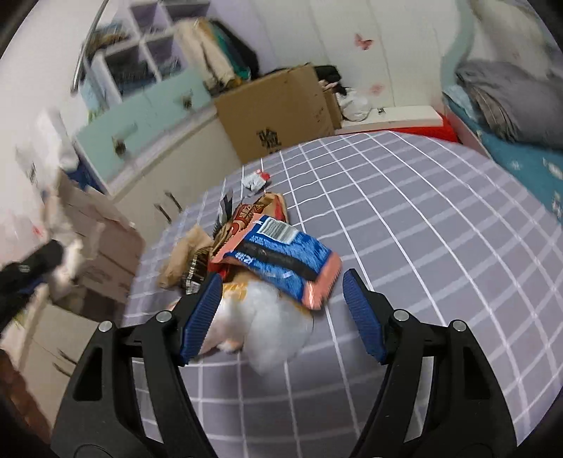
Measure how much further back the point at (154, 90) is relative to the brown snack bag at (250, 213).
21.2 inches.
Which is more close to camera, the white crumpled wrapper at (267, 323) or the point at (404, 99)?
The white crumpled wrapper at (267, 323).
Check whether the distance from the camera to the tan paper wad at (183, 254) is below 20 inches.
Yes.
